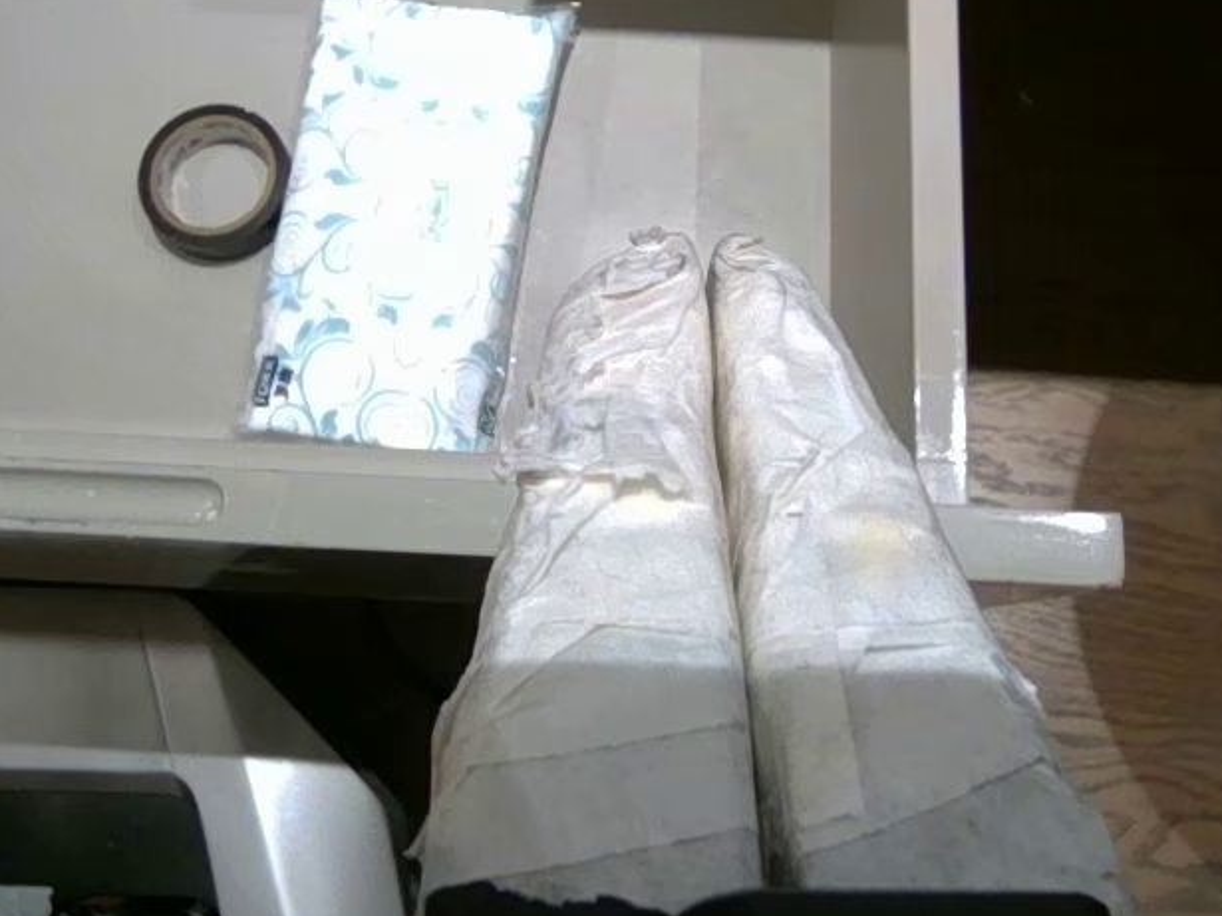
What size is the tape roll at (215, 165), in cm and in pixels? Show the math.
Real size ≈ 7.0 cm
Opposite edges: (193, 261), (229, 106)
Size in the image = √((229 - 193)² + (261 - 106)²) = 159 px
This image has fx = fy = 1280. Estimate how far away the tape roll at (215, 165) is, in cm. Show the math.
Distance = focal length × real size / size in the image = 1280 × 7.0 / 159 = 56.4 cm
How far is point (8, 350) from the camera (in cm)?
53.4
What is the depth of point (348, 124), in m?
0.525
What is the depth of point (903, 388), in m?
0.388
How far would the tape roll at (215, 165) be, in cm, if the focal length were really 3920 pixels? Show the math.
Distance = focal length × real size / size in the image = 3920 × 7.0 / 159 = 172.6 cm
